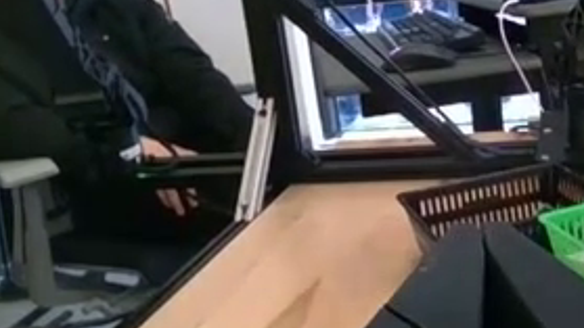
(1) how far past point [515, 65] is point [1, 245], depth-wise
Solution: Something like 170 cm.
(2) how far past point [534, 143] is point [352, 130], depth-wise
Solution: Something like 15 cm.
(3) how far past point [576, 287] is point [304, 176], depth-wise
Solution: Something like 77 cm.
(4) How far is point [352, 130] away from point [515, 65]?
Solution: Estimated: 32 cm.
(5) Say the depth of point [306, 306].
Solution: About 55 cm.
(6) How far is point [576, 287] away from point [304, 176]?
Solution: They're about 77 cm apart.
(7) Give an estimate of the distance between point [1, 245] and point [534, 143].
Solution: Roughly 239 cm in a straight line.
